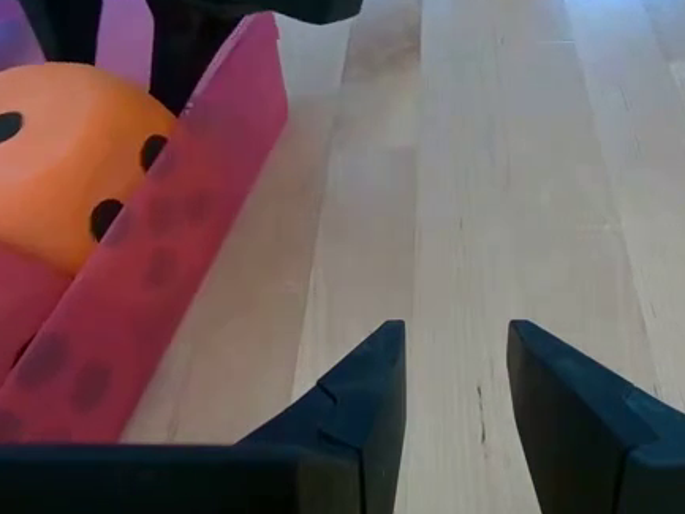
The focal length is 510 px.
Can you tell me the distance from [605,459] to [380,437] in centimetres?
2.9

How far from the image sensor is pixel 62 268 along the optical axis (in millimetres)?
182

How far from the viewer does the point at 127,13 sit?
0.281 metres

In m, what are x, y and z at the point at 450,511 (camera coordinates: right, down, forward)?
(0.036, 0.085, 0.168)

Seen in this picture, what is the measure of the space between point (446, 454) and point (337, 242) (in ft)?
0.351

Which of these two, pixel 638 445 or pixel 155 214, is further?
pixel 155 214

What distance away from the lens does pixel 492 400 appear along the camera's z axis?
18.4 cm

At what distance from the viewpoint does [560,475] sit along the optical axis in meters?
0.074

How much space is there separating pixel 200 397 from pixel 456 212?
0.448 ft

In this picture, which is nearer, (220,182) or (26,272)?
(26,272)

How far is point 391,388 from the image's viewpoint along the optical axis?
0.257 ft

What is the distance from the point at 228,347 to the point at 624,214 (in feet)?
0.605

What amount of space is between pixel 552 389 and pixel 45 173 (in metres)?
0.175

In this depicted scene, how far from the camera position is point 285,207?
26.1 cm

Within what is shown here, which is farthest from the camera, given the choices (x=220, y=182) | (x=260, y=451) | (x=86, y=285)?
(x=220, y=182)

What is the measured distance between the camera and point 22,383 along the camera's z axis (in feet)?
0.507

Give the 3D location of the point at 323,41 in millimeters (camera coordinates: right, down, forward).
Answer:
(-11, -140, 336)

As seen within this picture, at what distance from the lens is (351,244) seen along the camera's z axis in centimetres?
24.0

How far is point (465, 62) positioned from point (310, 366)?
0.667ft

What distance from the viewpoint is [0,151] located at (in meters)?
0.189

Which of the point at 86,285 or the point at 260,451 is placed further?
the point at 86,285

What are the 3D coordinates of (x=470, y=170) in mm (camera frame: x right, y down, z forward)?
(65, -44, 251)

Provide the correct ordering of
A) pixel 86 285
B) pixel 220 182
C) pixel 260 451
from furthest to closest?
pixel 220 182, pixel 86 285, pixel 260 451
